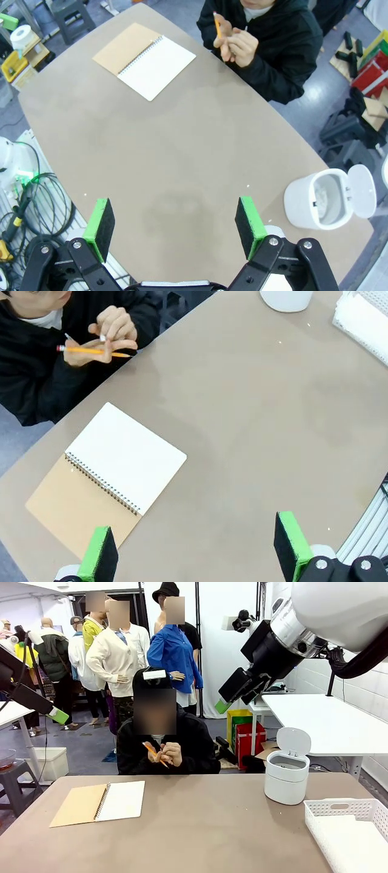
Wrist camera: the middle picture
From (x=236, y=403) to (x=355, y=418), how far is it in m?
0.273

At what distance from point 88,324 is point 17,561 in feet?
1.758

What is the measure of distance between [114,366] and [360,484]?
642mm

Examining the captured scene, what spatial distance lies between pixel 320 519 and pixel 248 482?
0.528 feet

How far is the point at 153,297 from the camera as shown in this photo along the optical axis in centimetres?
169.1

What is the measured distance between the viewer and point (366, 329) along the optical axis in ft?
2.244

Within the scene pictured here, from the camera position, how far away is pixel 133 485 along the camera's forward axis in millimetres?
548

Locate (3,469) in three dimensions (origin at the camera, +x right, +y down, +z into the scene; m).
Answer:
(-1.074, 0.192, 1.442)

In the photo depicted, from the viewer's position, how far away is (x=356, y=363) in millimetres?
646

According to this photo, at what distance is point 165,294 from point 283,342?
3.588 feet

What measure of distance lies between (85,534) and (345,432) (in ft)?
1.853

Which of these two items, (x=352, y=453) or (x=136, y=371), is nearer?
(x=352, y=453)

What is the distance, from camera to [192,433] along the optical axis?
0.586m

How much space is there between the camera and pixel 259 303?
0.707 metres

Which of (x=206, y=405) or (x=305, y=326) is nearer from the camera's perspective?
(x=206, y=405)

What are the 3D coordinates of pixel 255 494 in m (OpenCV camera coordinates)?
(0.115, 0.108, 0.543)

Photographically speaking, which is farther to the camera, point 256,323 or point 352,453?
point 256,323

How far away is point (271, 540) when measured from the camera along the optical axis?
51.2 cm

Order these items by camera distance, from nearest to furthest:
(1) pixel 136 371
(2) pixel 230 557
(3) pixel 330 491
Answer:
(2) pixel 230 557 → (3) pixel 330 491 → (1) pixel 136 371

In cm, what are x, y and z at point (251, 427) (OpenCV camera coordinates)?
(11.4, -1.7, 58.8)

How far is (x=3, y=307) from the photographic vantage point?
1.569ft

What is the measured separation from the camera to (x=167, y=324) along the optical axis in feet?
5.783

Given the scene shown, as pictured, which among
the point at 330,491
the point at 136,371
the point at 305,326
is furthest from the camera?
the point at 305,326
